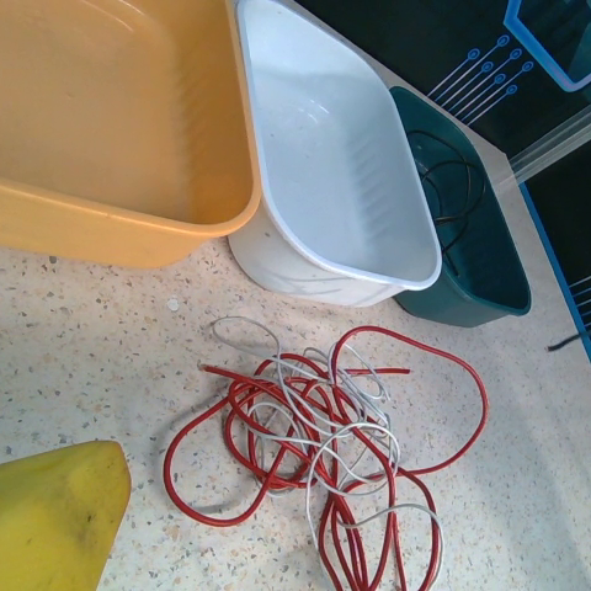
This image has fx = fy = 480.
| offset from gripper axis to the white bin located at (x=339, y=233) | Left by 2.2 cm, down by 6.5 cm |
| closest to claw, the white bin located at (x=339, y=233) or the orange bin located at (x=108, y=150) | The orange bin |
